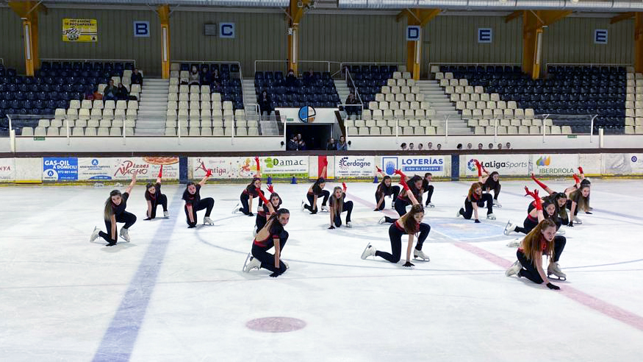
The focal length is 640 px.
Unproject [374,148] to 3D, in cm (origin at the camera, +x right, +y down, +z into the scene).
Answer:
(251, -155, 3039)

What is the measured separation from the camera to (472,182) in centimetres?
2820

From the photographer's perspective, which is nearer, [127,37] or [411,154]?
[411,154]

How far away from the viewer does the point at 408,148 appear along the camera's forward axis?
30.3 m

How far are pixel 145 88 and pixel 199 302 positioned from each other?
91.7ft

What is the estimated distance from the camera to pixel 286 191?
2386 centimetres

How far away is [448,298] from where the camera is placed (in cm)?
869

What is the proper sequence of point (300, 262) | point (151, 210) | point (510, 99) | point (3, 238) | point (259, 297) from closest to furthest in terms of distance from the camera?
point (259, 297)
point (300, 262)
point (3, 238)
point (151, 210)
point (510, 99)

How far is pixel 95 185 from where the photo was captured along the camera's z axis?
25578 mm

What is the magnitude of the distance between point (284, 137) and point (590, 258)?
19086 mm

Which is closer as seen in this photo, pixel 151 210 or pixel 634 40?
pixel 151 210

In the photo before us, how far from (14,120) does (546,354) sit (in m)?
26.0

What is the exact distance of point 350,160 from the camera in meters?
28.3

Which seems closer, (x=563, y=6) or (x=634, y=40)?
(x=563, y=6)

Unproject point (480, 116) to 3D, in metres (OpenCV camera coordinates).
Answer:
(8.04, -3.24, 32.34)

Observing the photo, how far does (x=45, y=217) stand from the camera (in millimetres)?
16719

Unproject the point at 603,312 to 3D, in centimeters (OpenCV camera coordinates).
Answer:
(352, 164, 800)

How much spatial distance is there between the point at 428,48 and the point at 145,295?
3463 cm

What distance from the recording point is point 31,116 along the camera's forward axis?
27297 mm

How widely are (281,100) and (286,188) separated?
1014cm

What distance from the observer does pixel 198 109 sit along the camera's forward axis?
31.7 meters

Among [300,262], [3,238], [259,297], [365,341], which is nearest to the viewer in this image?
[365,341]

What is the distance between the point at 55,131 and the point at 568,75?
97.3 ft
